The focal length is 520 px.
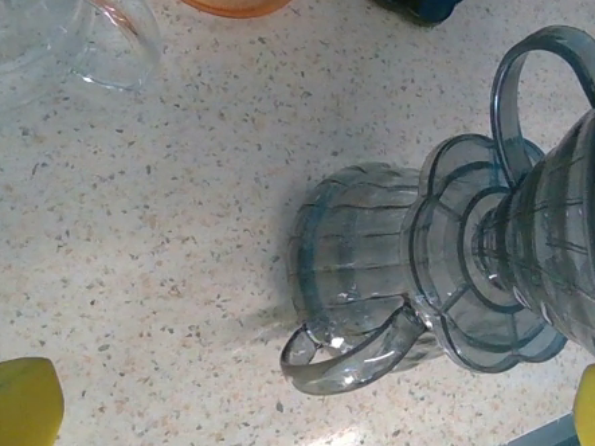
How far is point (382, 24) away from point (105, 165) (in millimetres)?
193

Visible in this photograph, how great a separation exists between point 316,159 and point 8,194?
15.1cm

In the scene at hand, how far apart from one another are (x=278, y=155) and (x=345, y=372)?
5.00 inches

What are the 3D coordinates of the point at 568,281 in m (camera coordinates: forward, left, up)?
(0.134, -0.070, -0.015)

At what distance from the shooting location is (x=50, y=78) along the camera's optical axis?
0.23 meters

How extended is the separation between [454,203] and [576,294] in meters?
0.07

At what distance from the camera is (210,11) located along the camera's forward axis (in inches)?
10.32

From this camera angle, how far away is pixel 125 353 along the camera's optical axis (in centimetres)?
23.4

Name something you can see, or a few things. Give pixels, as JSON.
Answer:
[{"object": "clear server", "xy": [356, 246]}]

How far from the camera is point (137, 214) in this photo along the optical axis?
9.57 inches

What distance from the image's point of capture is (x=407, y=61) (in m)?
0.33

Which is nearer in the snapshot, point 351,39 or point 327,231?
point 327,231

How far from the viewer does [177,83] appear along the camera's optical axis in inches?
10.21

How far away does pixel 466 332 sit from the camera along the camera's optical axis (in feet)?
0.64

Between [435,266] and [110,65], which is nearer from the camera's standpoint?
[435,266]

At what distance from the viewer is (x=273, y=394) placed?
0.26m

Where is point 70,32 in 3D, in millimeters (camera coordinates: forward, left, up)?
(239, 105, 88)

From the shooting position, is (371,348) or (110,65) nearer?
(371,348)
